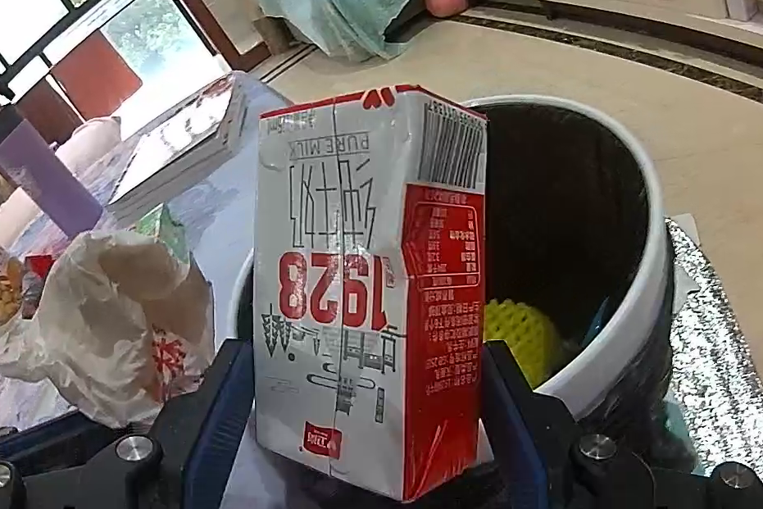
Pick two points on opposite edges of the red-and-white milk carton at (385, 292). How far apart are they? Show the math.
Actual size ≈ 5.2 cm
Edges: (254, 290), (484, 294)
Size in the image = sqrt((484 - 254)^2 + (294 - 290)^2) = 230 px
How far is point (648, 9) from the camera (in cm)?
99.3
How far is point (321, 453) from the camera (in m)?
0.098
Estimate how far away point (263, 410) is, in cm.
10.9
